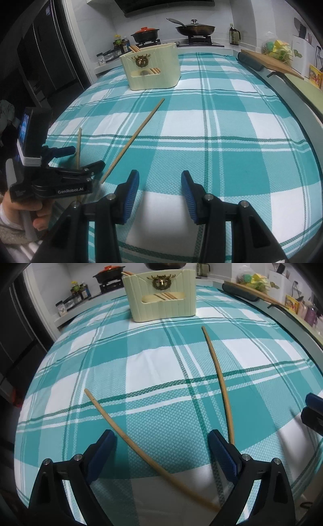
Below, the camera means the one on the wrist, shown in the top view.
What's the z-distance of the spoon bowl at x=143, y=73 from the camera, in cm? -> Looks like 32.1 cm.
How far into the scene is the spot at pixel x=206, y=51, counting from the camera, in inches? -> I'd estimate 22.4 in.
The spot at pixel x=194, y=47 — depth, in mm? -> It's 584 mm away.
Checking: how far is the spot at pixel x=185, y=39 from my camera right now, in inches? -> The depth is 36.4 in.
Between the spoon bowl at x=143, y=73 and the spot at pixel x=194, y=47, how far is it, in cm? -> Close to 52.7 cm.
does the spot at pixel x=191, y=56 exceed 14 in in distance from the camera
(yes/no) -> Yes.
